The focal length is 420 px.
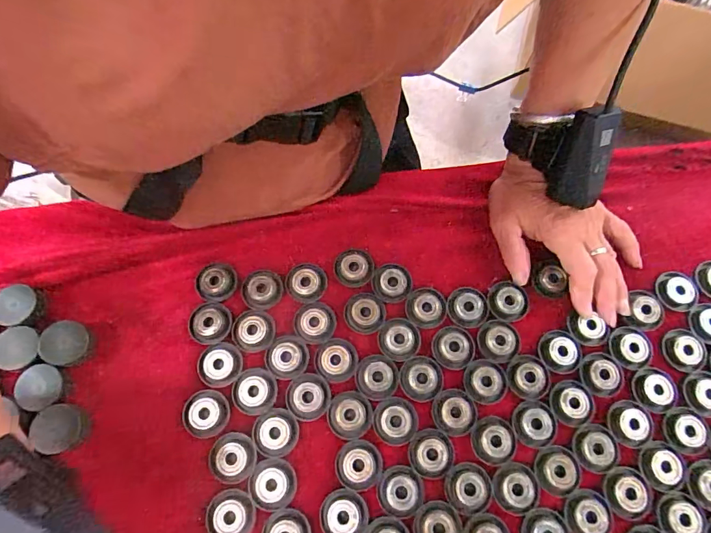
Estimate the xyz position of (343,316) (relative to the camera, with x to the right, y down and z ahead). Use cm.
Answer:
(-1.0, 4.0, 33.4)

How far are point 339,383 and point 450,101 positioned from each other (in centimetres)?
110.8

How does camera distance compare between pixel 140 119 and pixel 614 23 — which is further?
pixel 614 23

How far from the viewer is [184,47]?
0.160m

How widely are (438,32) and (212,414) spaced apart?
0.939 feet

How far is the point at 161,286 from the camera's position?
35.0 cm

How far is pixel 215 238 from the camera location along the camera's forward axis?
0.360 metres

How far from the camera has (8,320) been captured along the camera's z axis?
0.317 metres

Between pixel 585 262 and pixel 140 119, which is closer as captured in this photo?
pixel 140 119

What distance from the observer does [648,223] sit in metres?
0.368

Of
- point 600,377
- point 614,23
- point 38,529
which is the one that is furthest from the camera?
point 600,377

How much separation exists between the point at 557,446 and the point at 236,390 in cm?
23.8

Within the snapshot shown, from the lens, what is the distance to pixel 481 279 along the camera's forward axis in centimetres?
34.5

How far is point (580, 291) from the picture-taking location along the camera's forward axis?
1.071 feet

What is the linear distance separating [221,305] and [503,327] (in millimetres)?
224

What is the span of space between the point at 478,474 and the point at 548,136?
0.833ft

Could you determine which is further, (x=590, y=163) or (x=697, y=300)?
(x=697, y=300)

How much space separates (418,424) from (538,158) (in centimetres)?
22.1

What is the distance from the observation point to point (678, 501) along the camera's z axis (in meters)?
0.294

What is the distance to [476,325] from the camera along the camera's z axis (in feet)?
1.084

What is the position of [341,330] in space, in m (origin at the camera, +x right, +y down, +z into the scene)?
(-0.011, 0.050, 0.330)

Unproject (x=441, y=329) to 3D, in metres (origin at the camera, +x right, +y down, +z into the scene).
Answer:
(0.068, 0.049, 0.330)

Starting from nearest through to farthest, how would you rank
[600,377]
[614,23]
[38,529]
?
1. [38,529]
2. [614,23]
3. [600,377]
